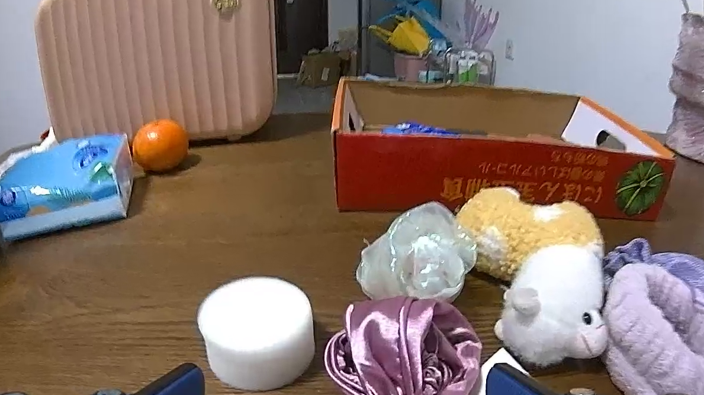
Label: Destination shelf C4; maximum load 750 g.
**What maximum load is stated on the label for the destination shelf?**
750 g.

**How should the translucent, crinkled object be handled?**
It should be gripped lightly so that its thin, crinkled material is not crushed or torn.

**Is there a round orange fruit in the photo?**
Yes, a round orange fruit is present.

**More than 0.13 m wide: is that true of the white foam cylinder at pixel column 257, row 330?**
no

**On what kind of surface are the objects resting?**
A brown wooden tabletop.

